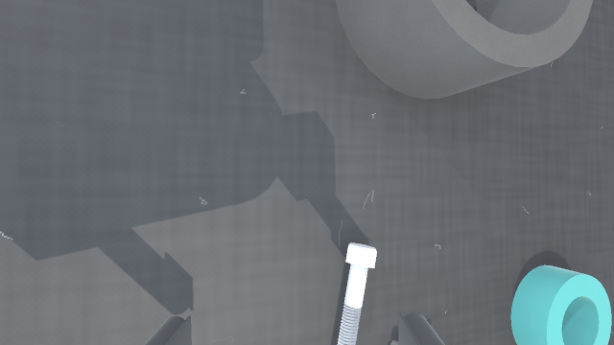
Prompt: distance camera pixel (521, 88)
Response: 18.2 cm

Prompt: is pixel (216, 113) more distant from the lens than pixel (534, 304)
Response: no

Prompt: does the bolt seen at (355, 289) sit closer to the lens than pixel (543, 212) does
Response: yes

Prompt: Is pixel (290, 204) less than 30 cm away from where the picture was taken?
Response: yes

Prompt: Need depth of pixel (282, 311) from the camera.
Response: 13.0 cm

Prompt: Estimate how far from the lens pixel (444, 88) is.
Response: 14.0 cm

